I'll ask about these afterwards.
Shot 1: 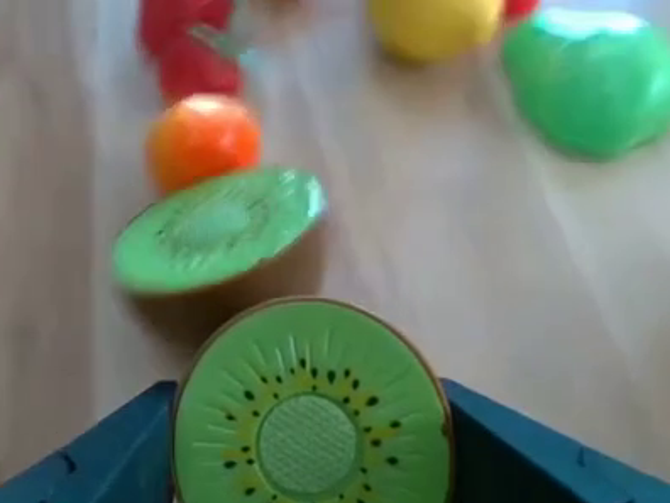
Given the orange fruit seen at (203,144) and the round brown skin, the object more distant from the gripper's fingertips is the orange fruit.
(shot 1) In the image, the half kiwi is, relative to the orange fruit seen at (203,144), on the right.
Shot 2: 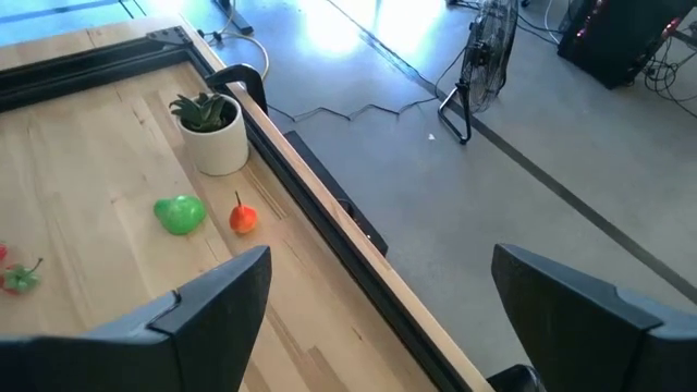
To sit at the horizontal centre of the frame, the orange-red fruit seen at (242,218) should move right.
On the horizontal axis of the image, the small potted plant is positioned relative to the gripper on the left.
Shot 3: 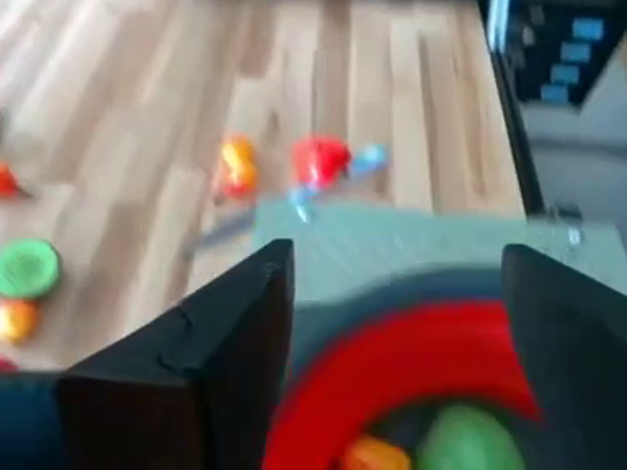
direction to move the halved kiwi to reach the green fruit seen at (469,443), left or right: right
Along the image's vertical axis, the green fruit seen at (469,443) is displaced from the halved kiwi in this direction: down.
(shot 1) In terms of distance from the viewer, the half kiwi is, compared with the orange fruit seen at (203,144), closer.
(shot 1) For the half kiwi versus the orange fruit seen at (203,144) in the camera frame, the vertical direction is down.
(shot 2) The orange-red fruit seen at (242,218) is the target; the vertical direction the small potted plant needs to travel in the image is down.
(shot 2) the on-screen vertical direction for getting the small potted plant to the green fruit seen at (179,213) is down
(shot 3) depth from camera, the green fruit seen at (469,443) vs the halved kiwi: closer
